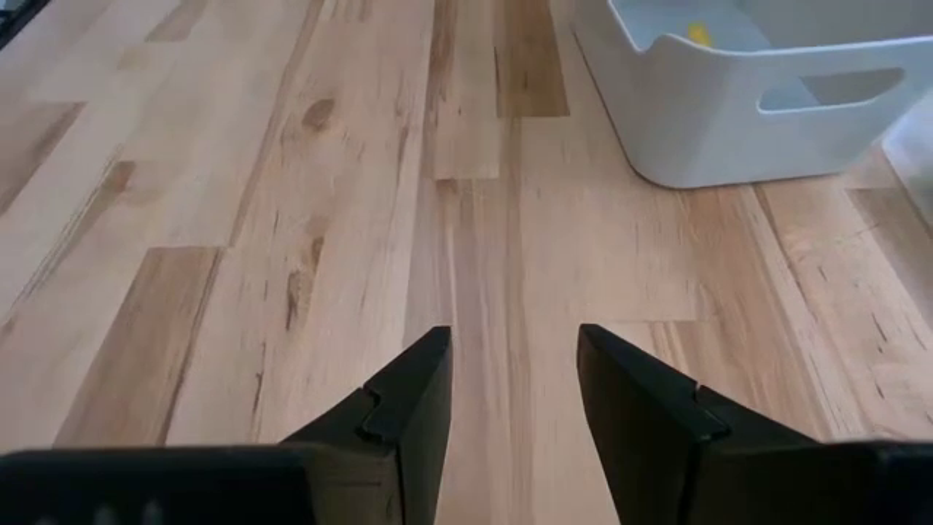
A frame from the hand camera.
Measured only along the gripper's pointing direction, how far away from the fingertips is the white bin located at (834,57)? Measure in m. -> 0.100 m
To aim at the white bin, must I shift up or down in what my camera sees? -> up
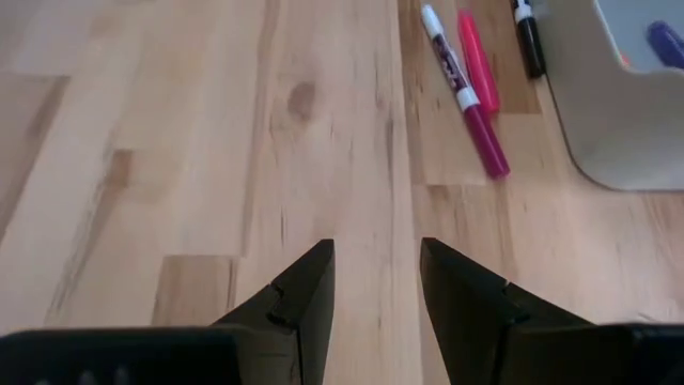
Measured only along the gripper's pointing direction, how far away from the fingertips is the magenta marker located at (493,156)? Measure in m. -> 0.096 m
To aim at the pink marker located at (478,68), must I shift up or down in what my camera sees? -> up
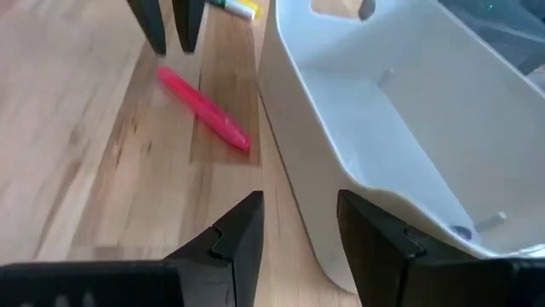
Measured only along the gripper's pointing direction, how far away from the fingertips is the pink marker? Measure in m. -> 0.080 m
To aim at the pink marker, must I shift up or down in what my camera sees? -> up
